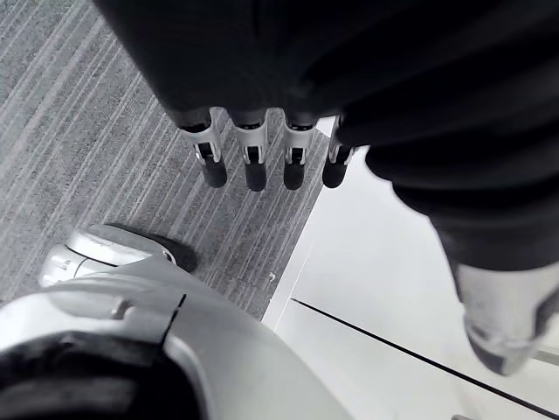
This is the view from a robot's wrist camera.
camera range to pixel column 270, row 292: 605 millimetres
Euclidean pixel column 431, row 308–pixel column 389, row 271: 75 millimetres
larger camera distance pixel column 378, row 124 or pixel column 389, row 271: Pixel column 389, row 271
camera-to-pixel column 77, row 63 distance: 499 millimetres
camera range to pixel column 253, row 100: 77 millimetres
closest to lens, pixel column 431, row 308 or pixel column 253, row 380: Pixel column 253, row 380
